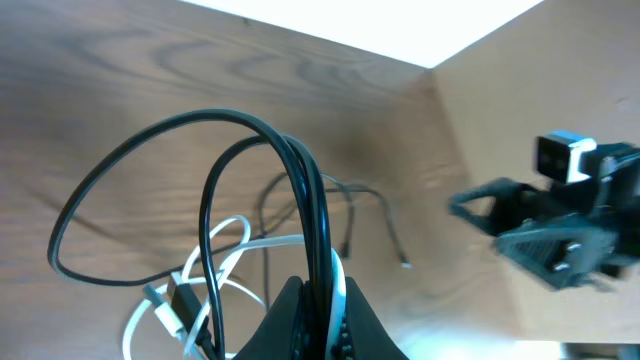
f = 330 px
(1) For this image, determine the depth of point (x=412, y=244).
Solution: About 65.1 centimeters from the camera.
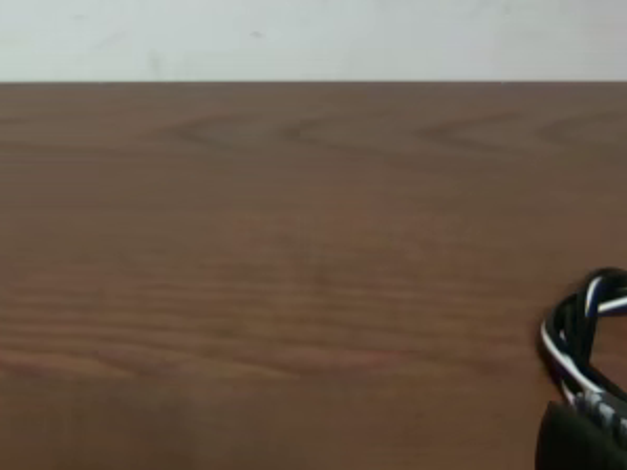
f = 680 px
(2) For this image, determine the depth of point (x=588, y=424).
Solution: About 8.7 centimeters from the camera.
